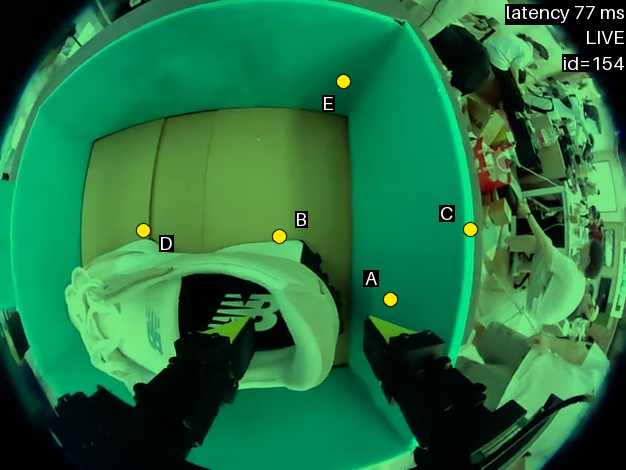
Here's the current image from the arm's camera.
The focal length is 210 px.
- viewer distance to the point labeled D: 165 mm.
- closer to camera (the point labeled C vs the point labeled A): The point labeled C.
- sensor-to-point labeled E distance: 144 mm.
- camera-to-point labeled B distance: 190 mm.
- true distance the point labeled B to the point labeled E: 157 mm.
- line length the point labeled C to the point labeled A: 79 mm.
